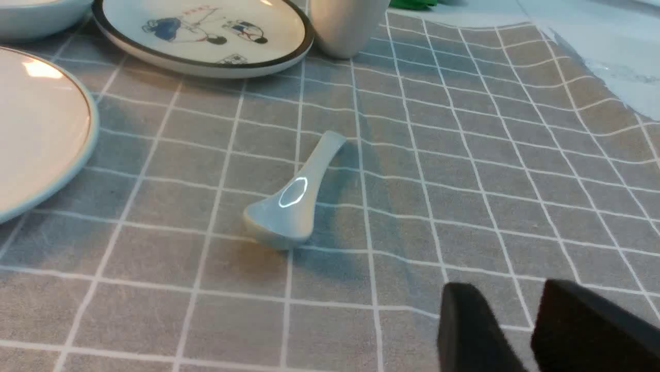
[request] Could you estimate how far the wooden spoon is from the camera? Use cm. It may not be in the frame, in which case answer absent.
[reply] absent
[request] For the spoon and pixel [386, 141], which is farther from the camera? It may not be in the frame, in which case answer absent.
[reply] pixel [386, 141]
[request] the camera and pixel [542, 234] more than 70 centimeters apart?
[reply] no
